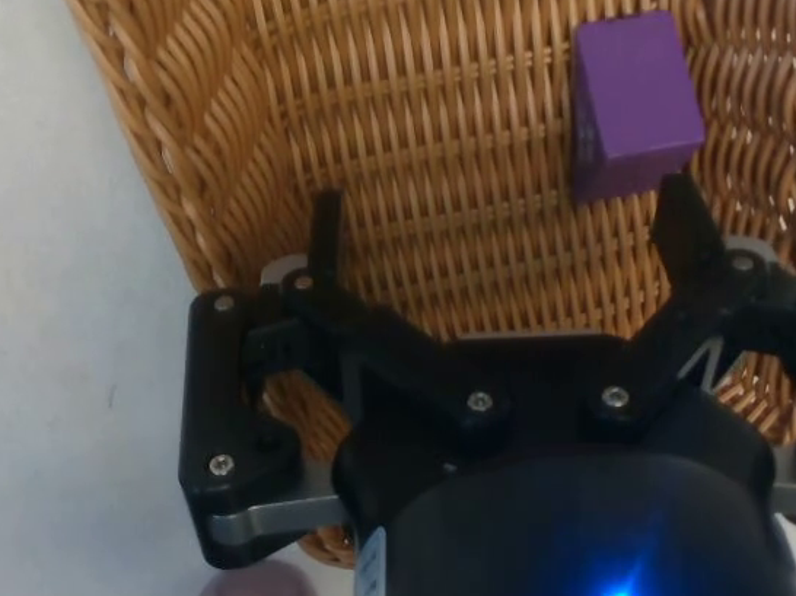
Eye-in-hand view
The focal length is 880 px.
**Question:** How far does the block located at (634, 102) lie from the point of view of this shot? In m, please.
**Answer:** 0.271 m

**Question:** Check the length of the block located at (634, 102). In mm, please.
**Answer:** 57 mm

